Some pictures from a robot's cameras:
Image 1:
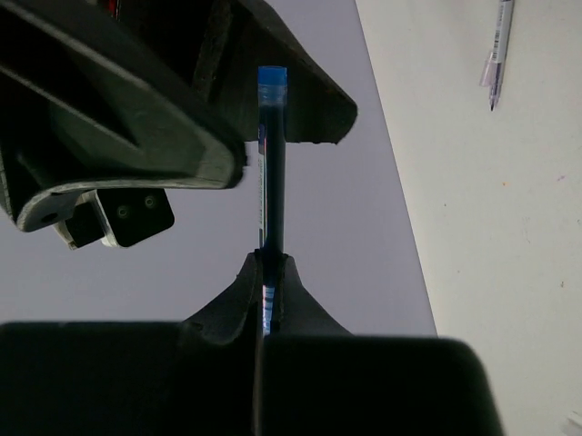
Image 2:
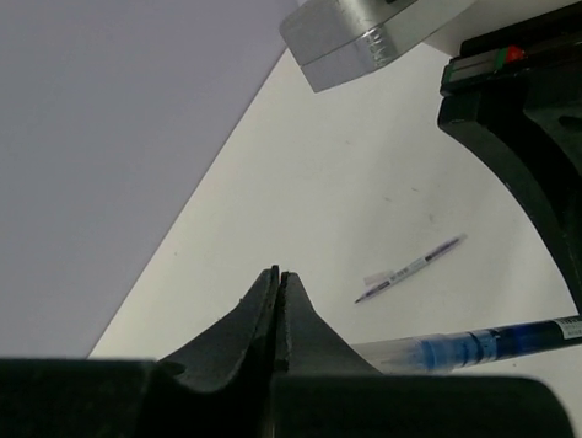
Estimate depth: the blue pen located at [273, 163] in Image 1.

around 125mm

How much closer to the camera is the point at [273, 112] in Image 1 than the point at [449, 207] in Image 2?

458mm

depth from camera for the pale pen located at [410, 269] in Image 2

around 549mm

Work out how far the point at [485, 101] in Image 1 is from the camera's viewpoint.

around 358mm

